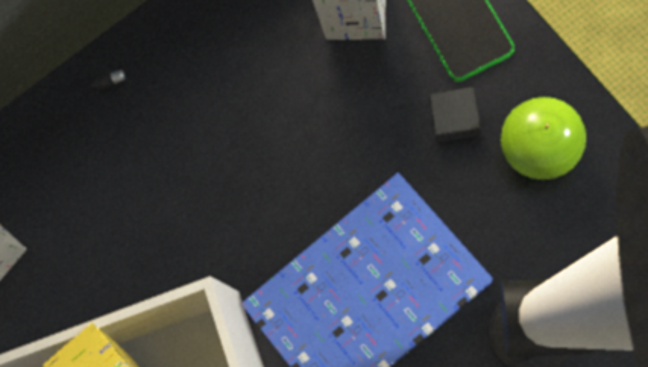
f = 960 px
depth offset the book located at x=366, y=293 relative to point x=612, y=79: -77.8 centimeters
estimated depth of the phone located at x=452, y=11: 102.1 centimeters
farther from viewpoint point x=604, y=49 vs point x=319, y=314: Point x=604, y=49
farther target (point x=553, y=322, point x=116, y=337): Point x=116, y=337
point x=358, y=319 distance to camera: 94.5 centimeters
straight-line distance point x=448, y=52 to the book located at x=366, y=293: 26.8 centimeters
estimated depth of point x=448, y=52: 101.1 centimeters
